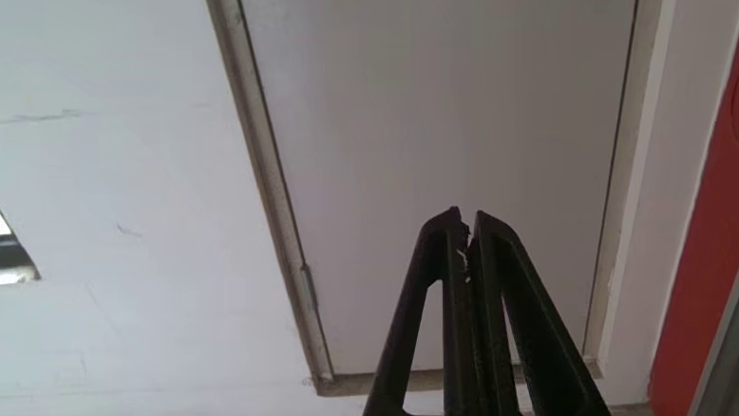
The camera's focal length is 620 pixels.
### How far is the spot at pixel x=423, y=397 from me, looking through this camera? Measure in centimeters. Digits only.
125

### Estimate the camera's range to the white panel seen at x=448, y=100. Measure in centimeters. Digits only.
89

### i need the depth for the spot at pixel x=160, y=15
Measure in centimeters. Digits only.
82

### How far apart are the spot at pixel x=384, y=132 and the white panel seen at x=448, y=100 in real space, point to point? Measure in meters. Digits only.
0.11

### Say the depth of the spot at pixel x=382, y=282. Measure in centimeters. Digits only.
111

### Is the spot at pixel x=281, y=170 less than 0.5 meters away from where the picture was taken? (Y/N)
N

